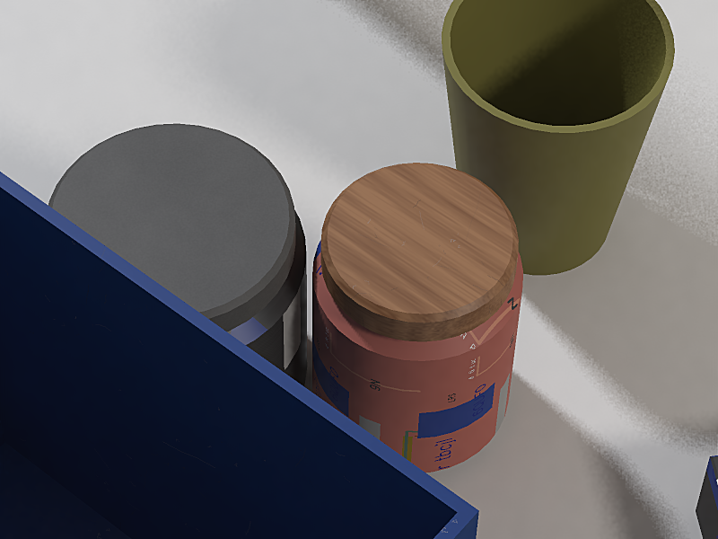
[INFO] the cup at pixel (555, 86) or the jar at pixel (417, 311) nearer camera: The jar.
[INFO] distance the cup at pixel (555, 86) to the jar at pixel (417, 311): 0.162 m.
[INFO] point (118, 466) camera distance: 0.773 m.
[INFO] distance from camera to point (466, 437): 0.814 m.
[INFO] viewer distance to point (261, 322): 0.774 m.
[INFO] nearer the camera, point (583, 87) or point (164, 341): Point (164, 341).
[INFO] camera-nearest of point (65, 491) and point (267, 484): Point (267, 484).
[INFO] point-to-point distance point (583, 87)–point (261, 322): 0.176 m.
